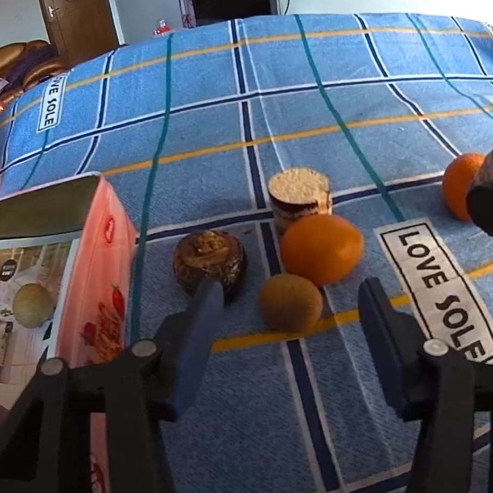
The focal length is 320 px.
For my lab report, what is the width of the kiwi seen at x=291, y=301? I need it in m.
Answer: 0.027 m
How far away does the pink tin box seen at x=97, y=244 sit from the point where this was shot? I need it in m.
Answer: 0.135 m
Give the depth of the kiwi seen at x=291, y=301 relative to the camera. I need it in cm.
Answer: 12.8 cm
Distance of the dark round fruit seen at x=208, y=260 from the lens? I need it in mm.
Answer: 147 mm
